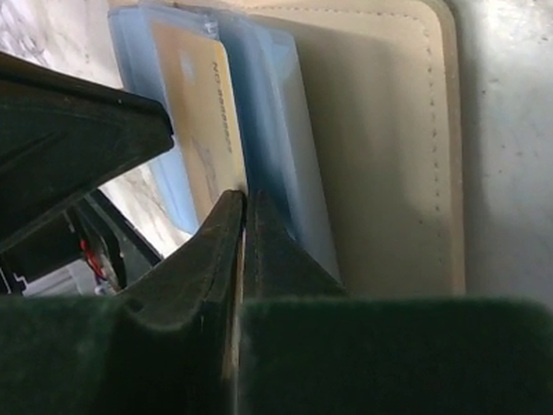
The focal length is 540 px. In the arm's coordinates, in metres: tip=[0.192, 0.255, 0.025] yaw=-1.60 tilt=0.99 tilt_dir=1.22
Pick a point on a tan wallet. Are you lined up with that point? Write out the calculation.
Tan wallet: at (375, 51)
Where the gripper would land if lowered straight down: (286, 183)
Error right in the image ≈ 0.030 m
Error up in the image ≈ 0.055 m
Image right, in the arm's axes = (cos(yaw), sin(yaw)) = (cos(-1.60), sin(-1.60)) = (-0.029, -1.000)
Image up, in the arm's axes = (-sin(yaw), cos(yaw)) = (1.000, -0.029)
Move = error right · image right + error up · image up = 0.030 · (-0.029, -1.000) + 0.055 · (1.000, -0.029) = (0.054, -0.032) m
Target = tip + move = (0.192, 0.255) + (0.054, -0.032) = (0.246, 0.223) m
Length of the move = √(0.054² + (-0.032)²) = 0.063 m
Lined up (within 0.02 m)? 0.063 ≥ 0.02, so no
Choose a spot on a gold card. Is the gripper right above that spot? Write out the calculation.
Gold card: at (195, 71)
Where the gripper would land if lowered straight down: (286, 183)
Error right in the image ≈ -0.025 m
Error up in the image ≈ 0.030 m
Image right, in the arm's axes = (cos(yaw), sin(yaw)) = (cos(-1.60), sin(-1.60)) = (-0.029, -1.000)
Image up, in the arm's axes = (-sin(yaw), cos(yaw)) = (1.000, -0.029)
Move = error right · image right + error up · image up = -0.025 · (-0.029, -1.000) + 0.030 · (1.000, -0.029) = (0.031, 0.024) m
Target = tip + move = (0.192, 0.255) + (0.031, 0.024) = (0.223, 0.279) m
Length of the move = √(0.031² + 0.024²) = 0.039 m
Lined up (within 0.02 m)? 0.039 ≥ 0.02, so no
